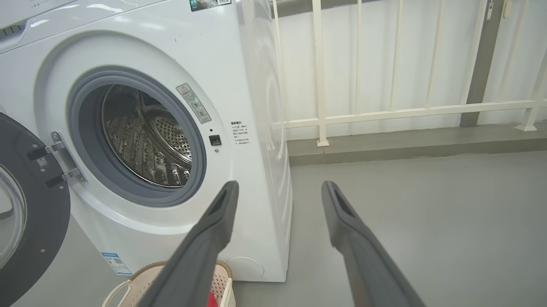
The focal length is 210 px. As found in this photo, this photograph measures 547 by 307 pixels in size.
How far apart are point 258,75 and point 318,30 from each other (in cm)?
80.5

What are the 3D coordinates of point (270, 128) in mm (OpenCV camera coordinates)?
(-3, -57, 513)

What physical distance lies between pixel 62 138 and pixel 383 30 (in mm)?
1346

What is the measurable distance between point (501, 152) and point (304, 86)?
105.8 cm

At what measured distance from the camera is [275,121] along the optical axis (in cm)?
60.2

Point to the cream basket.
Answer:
[220, 284]

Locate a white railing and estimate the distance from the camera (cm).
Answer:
[406,113], 115.0 cm

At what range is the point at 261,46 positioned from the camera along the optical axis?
18.10 inches

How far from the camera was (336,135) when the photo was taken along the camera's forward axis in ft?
4.461

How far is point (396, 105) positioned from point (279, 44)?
74.5cm

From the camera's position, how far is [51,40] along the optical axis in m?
0.371

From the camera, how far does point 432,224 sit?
69.0cm

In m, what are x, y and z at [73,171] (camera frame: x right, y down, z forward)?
(-0.490, 0.050, 0.505)

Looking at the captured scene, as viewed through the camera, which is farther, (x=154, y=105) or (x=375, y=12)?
(x=375, y=12)

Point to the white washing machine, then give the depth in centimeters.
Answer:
[239, 64], 35.0 centimeters

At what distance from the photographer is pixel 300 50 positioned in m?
1.126

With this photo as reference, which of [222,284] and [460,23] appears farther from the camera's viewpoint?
[460,23]

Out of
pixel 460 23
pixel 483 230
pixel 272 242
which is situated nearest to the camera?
pixel 272 242

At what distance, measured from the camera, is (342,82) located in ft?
3.881

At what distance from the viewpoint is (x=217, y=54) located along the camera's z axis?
349 millimetres
